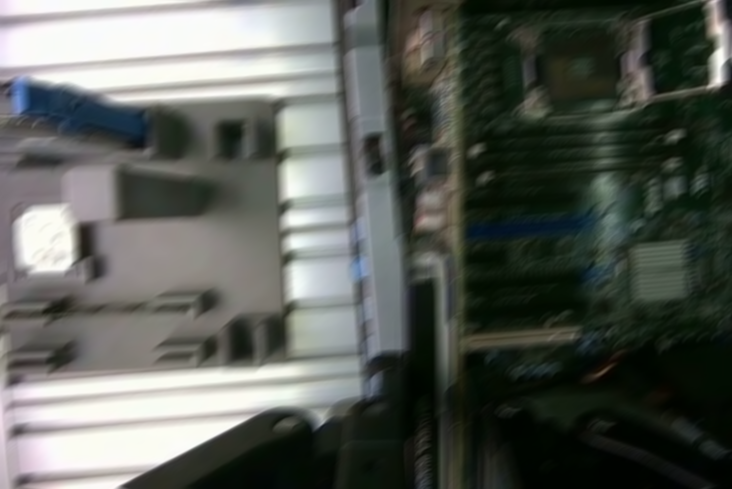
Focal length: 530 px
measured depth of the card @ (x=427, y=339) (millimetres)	144
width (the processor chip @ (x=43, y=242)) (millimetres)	44
